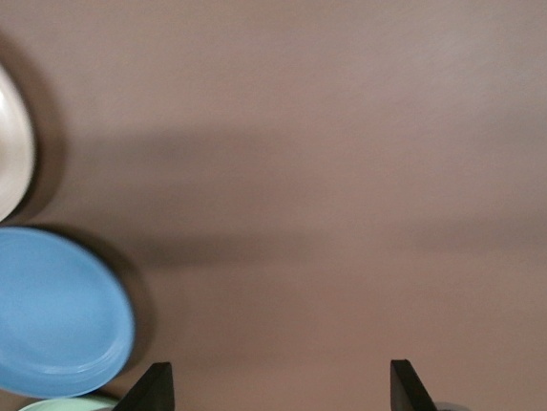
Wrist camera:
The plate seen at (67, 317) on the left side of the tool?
Yes.
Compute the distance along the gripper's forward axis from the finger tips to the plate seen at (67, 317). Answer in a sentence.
The approach depth from the fingertips to the plate seen at (67, 317) is about 0.228 meters.
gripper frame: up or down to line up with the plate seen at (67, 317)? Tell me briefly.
Shift down.
